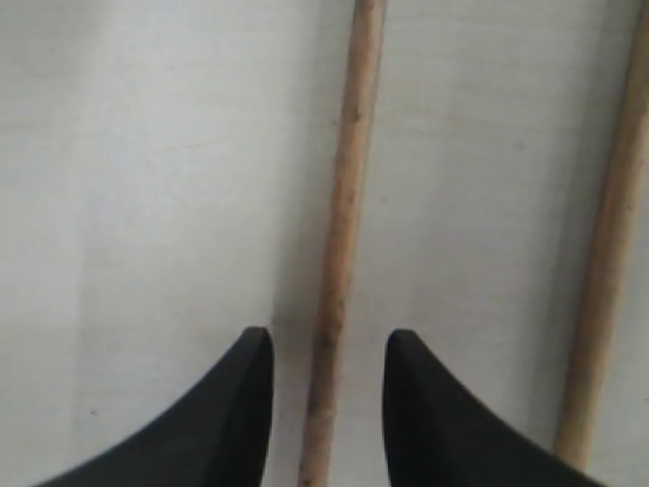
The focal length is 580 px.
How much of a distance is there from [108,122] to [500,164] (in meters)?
0.088

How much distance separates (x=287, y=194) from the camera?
13.3 cm

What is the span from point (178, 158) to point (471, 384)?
3.40 inches

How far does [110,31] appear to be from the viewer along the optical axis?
0.125 meters

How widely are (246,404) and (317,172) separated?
0.197 feet

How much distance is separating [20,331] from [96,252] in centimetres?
2.7

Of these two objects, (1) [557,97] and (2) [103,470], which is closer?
(2) [103,470]

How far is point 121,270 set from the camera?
0.135m

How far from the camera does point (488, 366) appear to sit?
14.1cm

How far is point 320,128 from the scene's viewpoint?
0.426 feet

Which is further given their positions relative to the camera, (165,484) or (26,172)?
(26,172)

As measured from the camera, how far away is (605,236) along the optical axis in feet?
0.439

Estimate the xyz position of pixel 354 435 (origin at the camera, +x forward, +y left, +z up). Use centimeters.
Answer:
(14.4, -0.7, -4.6)

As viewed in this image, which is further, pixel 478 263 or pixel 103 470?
pixel 478 263

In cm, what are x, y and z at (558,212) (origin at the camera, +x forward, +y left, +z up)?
(13.4, -5.3, 0.7)

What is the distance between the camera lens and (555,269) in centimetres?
13.6

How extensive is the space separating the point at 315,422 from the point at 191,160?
0.068 metres

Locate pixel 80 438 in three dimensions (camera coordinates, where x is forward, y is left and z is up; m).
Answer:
(0.143, 0.059, -0.047)

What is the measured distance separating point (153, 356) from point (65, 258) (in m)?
0.031

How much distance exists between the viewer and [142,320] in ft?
0.452

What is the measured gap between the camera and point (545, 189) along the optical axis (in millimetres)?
133
